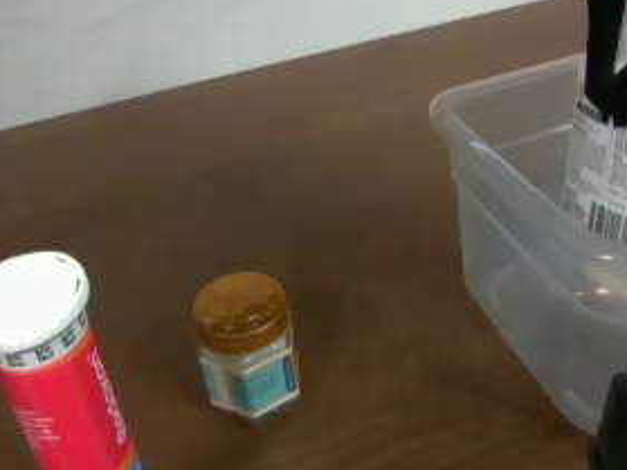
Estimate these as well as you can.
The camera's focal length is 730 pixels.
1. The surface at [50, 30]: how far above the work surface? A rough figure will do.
72 millimetres
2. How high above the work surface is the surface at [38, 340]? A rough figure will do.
135 millimetres
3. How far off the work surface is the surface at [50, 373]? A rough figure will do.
124 millimetres
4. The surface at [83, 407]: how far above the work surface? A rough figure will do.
108 millimetres
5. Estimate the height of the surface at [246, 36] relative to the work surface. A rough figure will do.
29 millimetres
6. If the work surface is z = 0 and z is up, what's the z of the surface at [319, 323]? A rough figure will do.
0 millimetres
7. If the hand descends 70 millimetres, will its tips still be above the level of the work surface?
yes
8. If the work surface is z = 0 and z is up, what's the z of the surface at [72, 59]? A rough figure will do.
45 millimetres
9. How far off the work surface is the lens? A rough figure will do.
247 millimetres
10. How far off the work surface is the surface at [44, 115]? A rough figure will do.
0 millimetres
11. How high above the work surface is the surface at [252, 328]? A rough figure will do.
50 millimetres
